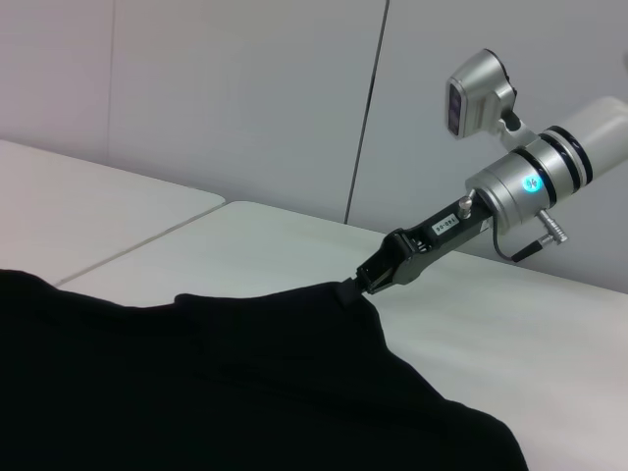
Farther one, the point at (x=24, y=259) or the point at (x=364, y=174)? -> The point at (x=364, y=174)
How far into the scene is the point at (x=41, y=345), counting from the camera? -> About 40.9 cm
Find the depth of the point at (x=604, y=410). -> About 45.4 cm
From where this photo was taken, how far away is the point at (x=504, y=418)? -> About 42.4 cm
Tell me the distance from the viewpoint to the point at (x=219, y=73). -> About 81.7 cm
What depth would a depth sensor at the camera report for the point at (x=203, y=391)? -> About 38.4 cm
